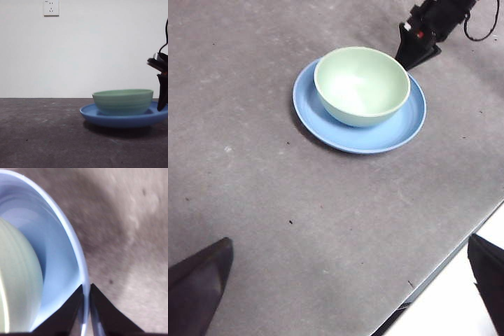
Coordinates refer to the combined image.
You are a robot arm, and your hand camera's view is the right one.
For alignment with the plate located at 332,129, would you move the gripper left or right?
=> Left
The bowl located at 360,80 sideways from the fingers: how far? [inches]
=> 0.5 inches to the right
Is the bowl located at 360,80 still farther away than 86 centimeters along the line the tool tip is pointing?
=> Nope
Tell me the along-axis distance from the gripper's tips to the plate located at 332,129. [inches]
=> About 14.0 inches
